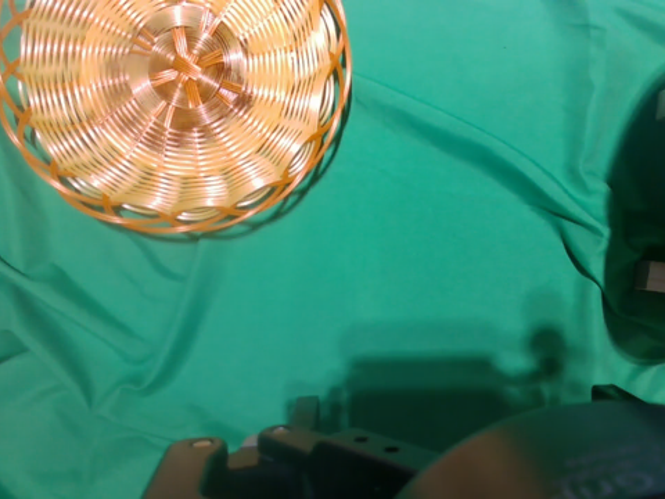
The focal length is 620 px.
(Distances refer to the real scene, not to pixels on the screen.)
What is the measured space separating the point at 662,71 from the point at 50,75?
400 millimetres

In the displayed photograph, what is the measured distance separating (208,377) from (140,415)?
5.2cm

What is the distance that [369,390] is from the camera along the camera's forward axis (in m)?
0.422

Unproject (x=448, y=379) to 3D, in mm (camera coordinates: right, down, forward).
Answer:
(78, 87, 420)

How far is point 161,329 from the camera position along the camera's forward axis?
0.425 metres

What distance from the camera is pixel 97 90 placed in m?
0.415

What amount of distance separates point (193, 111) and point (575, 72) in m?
0.255

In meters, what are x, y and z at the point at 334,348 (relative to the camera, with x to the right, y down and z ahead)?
(0.001, 0.067, 0.422)

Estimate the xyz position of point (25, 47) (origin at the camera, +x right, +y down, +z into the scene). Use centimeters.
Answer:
(-19.3, -12.7, 40.0)

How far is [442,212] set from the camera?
419mm

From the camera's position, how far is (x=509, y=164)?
0.416 metres

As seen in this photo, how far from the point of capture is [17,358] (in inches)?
16.80

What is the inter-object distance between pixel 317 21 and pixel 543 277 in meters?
0.223

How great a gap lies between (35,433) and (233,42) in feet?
0.962

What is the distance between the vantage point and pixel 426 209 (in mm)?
419

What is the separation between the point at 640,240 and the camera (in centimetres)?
41.3

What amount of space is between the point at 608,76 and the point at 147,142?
0.308m

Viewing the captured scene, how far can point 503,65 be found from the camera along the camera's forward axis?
417mm
